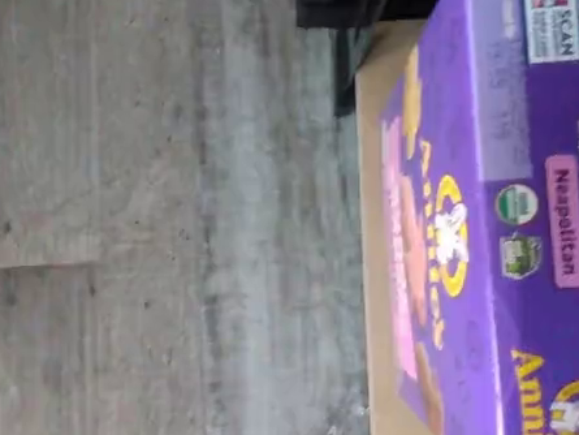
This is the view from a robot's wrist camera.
The purple box at [536, 219] is less than 11 centimetres from camera, true? Write 1 for yes and 0 for no. Answer: 0
I'd like to know which is nearer the camera: the surface at [361, 136] or the surface at [545, 337]. Answer: the surface at [545, 337]
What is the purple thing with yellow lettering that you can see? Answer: It is a box of Annie's brand packaged food.
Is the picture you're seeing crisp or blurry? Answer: Somewhat blurry
Guess how far the surface at [52, 237] is from the lens. Answer: 45.5 centimetres
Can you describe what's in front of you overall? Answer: A purple Annie's box with a pink Neapolitan label is on the right, resting by a tan edge. To the left is a grayish, wood-look surface with visible grain, and something black is at the top.
If I'm looking through this camera, how far away is the spot at [393, 429]? Answer: 38.6 centimetres
